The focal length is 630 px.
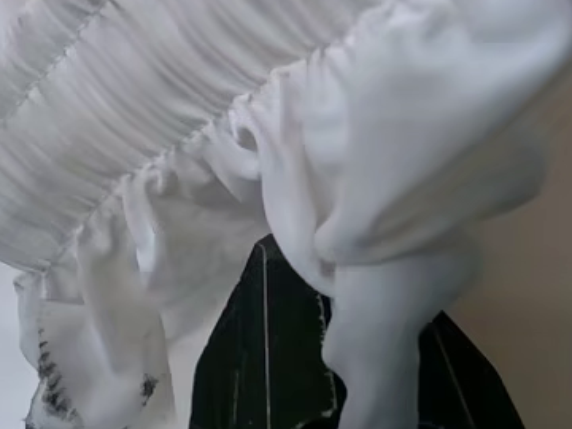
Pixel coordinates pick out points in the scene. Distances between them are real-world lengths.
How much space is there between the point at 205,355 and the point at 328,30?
3.7cm

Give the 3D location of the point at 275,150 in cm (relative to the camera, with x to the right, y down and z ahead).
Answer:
(-0.1, -0.7, 6.6)

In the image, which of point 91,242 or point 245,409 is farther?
point 91,242

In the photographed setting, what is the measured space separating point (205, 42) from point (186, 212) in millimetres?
23

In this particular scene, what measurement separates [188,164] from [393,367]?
3.5 cm

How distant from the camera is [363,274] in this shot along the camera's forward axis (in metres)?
0.062

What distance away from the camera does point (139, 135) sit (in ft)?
0.258

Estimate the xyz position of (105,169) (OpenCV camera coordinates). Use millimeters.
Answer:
(-24, -6, 83)

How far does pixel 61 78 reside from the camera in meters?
0.079

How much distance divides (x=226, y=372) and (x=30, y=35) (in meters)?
0.049

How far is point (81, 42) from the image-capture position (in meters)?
0.076

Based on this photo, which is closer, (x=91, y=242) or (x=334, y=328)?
(x=334, y=328)

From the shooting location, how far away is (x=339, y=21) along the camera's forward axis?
2.51 inches

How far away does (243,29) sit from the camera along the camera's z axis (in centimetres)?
6.7

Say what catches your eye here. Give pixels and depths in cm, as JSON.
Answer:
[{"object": "gathered waistband", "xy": [183, 78], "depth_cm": 7.2}]

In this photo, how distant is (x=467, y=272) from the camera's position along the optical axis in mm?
66

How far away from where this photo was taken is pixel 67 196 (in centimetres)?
8.6
